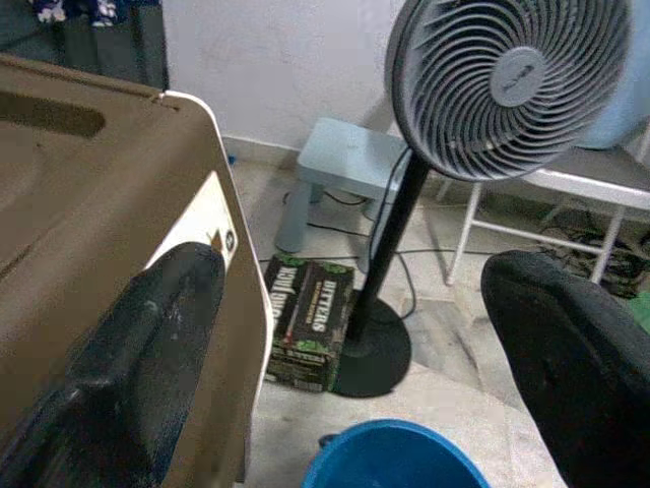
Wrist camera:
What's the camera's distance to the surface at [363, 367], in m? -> 0.911 m.
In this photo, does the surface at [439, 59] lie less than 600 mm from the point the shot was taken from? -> Yes.
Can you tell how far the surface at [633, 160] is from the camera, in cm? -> 105.2 cm.
